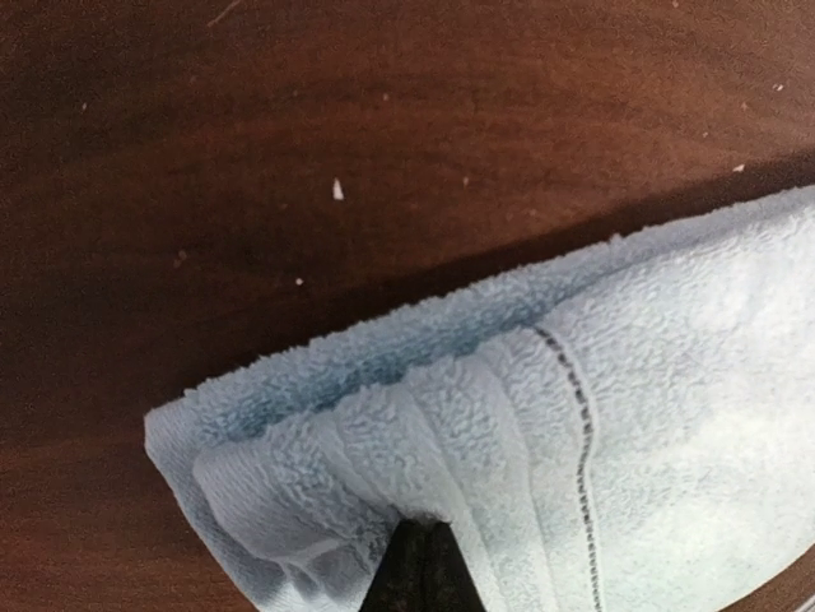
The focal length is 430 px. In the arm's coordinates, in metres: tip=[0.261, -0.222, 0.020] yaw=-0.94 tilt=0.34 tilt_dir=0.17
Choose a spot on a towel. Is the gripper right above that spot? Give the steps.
Towel: at (599, 408)
Going straight down, the gripper lands at: (415, 514)
Error right in the image ~ 0.038 m
Error up in the image ~ 0.034 m
Image right, in the arm's axes = (cos(yaw), sin(yaw)) = (cos(-0.94), sin(-0.94)) = (0.590, -0.808)
Image up, in the arm's axes = (-sin(yaw), cos(yaw)) = (0.808, 0.590)
Move = error right * image right + error up * image up = 0.038 * (0.590, -0.808) + 0.034 * (0.808, 0.590) = (0.050, -0.011) m
Goal = tip + move = (0.261, -0.222) + (0.050, -0.011) = (0.311, -0.233) m
Length of the move = sqrt(0.050**2 + (-0.011)**2) = 0.051 m
Lined up (within 0.02 m)? 0.051 >= 0.02, so no
